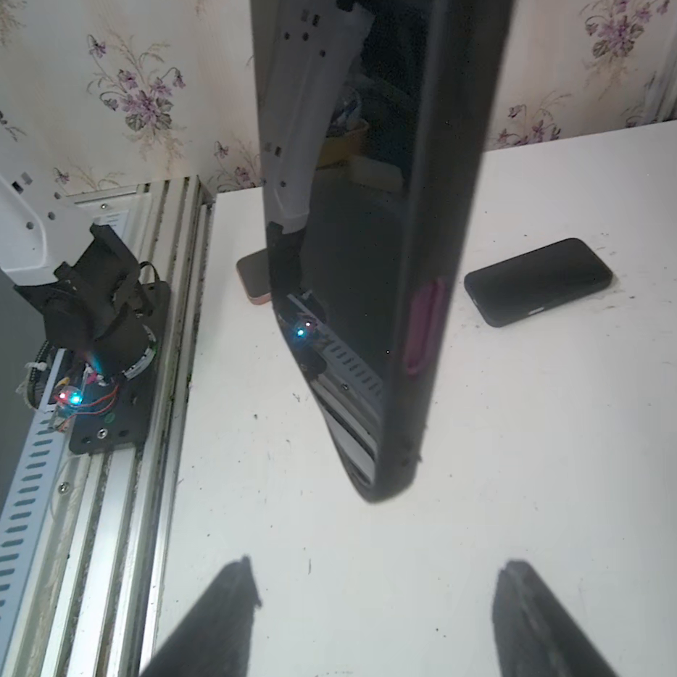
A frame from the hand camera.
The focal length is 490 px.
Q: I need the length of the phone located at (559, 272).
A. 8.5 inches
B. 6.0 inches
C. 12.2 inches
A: B
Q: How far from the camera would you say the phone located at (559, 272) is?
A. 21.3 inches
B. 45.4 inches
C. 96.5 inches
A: A
